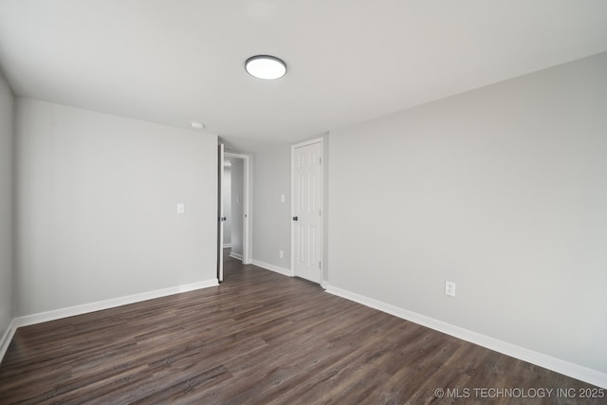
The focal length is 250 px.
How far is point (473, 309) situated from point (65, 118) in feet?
15.0

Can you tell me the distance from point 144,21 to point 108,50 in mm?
498

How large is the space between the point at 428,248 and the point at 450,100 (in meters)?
1.48

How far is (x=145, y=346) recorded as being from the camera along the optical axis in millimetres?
2170

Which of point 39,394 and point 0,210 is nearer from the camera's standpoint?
point 39,394

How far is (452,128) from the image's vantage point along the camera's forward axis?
2.42m

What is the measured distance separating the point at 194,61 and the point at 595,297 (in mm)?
3318

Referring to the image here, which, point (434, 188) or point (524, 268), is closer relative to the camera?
point (524, 268)

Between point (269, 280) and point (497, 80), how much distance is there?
3.74 metres

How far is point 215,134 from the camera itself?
3.78 meters

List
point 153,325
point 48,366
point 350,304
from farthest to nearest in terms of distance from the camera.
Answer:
point 350,304 > point 153,325 > point 48,366

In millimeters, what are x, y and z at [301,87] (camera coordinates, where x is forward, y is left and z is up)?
(2254, 21, 1036)

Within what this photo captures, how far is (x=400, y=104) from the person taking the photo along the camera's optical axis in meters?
2.64

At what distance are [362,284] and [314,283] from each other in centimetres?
99

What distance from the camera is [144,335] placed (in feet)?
7.73

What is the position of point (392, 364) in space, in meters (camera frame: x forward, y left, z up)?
(1.94, -0.69, -1.26)

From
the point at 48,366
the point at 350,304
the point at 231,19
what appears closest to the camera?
the point at 231,19

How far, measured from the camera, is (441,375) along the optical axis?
1.83 meters

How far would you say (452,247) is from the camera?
2.41 meters

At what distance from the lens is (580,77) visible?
182 centimetres

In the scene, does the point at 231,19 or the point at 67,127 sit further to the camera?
the point at 67,127

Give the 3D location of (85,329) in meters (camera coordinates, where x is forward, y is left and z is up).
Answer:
(2.46, 2.14, -1.25)

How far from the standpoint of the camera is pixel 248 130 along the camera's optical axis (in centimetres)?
358
